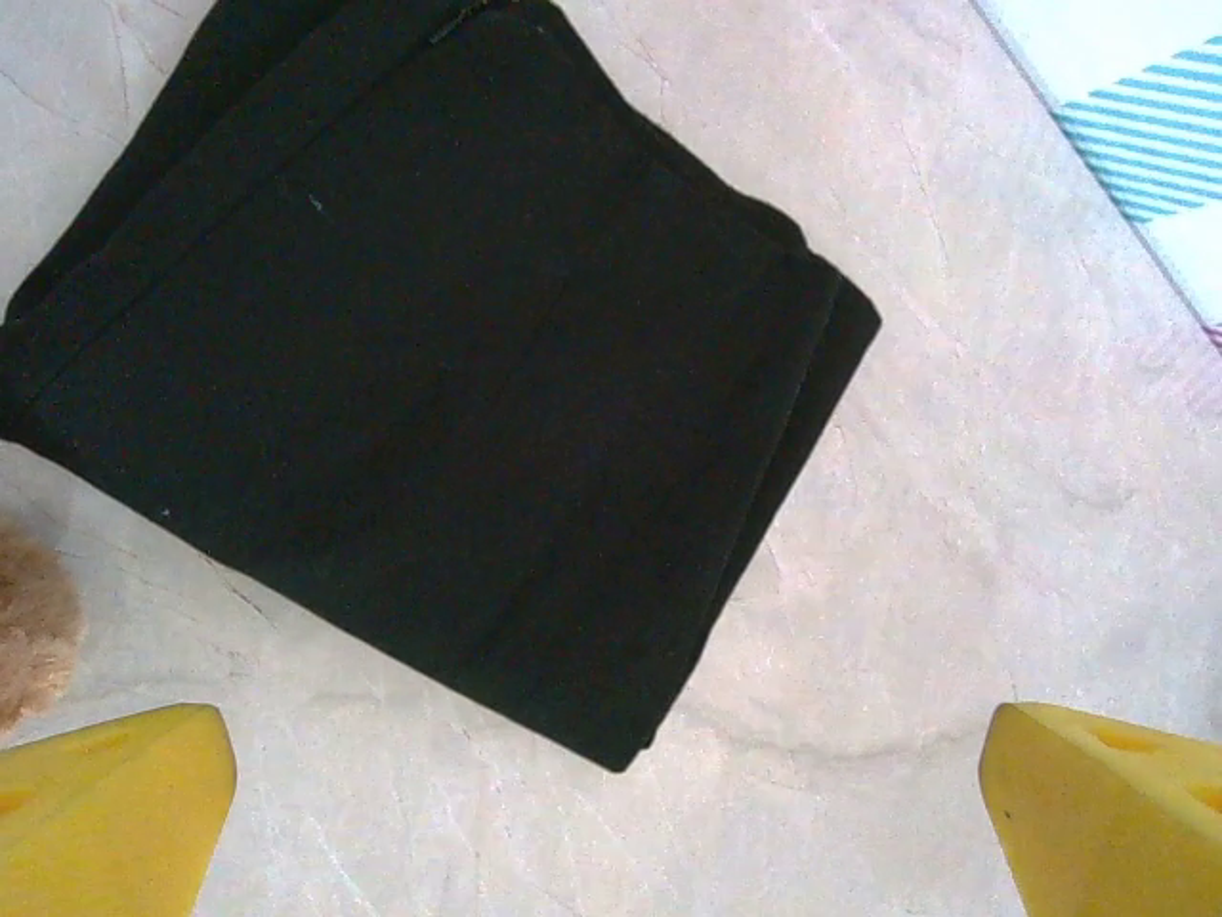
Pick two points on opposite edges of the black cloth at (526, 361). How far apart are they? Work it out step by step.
True size ≈ 23.3 cm
Opposite edges: (133, 144), (780, 501)
Size in pixels = sqrt((780 - 133)^2 + (501 - 144)^2) = 739 px
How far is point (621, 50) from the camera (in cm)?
27.6
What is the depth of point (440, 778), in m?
0.248
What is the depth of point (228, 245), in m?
0.194
